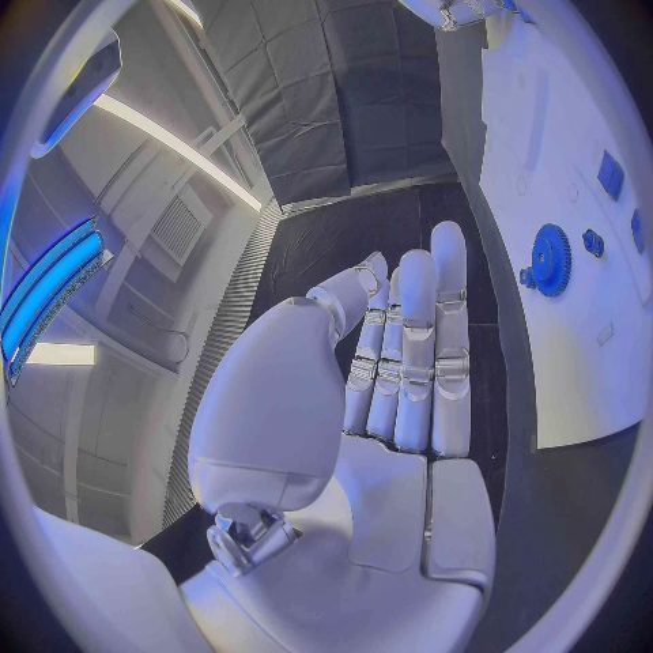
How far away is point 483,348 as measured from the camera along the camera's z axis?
0.680 meters

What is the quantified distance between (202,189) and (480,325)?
256.2cm

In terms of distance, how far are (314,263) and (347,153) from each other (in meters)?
0.617

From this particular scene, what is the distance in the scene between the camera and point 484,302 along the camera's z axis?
70.9 cm

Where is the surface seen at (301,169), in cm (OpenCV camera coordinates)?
(-19.4, -87.2, 109.3)

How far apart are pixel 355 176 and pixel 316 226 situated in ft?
1.322

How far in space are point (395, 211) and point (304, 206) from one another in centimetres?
77.7

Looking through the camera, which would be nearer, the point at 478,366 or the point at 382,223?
the point at 478,366

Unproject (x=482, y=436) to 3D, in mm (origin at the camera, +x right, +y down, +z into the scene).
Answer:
(639, 362, 573)

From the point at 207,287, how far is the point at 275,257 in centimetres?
83.9

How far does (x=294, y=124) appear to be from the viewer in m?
0.833

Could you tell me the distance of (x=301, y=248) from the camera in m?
1.241

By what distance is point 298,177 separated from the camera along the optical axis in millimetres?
1149

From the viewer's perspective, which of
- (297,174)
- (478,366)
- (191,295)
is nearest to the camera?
(478,366)

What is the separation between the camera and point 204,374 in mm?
1232

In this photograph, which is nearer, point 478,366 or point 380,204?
point 478,366

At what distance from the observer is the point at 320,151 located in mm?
975

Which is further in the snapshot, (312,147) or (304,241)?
(304,241)

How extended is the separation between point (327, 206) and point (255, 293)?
0.760 m

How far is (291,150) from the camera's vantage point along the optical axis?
0.977 m

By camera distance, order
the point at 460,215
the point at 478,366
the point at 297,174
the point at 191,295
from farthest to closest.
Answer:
the point at 191,295
the point at 297,174
the point at 460,215
the point at 478,366

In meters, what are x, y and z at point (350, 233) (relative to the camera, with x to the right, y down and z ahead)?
(0.130, -0.480, 1.114)

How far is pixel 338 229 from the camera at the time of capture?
1.169 metres
